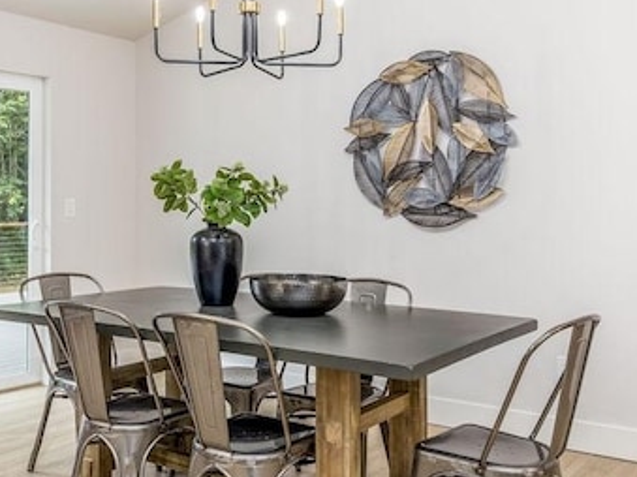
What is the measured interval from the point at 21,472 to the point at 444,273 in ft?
7.27

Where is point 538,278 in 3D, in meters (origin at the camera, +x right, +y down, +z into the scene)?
(1.03, 0.19, 3.89)

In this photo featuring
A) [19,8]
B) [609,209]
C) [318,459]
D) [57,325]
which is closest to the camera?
[318,459]

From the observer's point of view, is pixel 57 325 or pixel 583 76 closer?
pixel 57 325

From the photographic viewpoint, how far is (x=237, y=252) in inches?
119

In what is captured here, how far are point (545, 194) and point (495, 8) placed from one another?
945mm

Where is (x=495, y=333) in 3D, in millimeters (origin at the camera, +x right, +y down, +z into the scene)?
(542, 291, 2553)

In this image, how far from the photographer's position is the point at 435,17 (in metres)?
4.11

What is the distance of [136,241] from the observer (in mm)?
5366

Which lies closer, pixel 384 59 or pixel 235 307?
pixel 235 307

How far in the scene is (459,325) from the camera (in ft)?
8.84

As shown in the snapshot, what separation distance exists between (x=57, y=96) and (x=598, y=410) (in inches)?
137

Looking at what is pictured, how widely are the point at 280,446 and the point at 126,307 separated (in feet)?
3.13

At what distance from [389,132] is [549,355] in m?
1.35

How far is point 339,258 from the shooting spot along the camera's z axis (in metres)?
4.46

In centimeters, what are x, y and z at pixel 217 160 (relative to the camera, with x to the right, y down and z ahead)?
(-64, -49, 495)

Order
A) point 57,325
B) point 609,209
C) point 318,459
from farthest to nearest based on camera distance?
point 609,209, point 57,325, point 318,459

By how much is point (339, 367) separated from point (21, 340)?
3302 millimetres

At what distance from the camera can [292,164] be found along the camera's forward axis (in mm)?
4603

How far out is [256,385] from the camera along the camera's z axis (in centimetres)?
323

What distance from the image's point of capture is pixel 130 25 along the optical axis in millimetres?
5002

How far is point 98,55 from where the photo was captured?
200 inches

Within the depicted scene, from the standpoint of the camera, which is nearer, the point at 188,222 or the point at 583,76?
the point at 583,76
